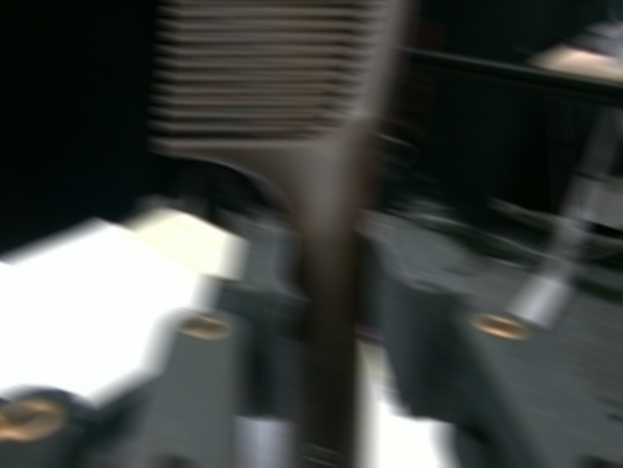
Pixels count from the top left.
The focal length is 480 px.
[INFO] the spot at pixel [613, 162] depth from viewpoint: 1665 millimetres
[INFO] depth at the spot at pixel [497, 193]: 1479 millimetres
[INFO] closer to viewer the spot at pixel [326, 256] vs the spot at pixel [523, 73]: The spot at pixel [326, 256]
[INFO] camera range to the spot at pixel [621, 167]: 1652 millimetres
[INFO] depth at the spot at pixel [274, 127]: 84 millimetres
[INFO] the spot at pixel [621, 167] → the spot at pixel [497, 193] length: 522 millimetres
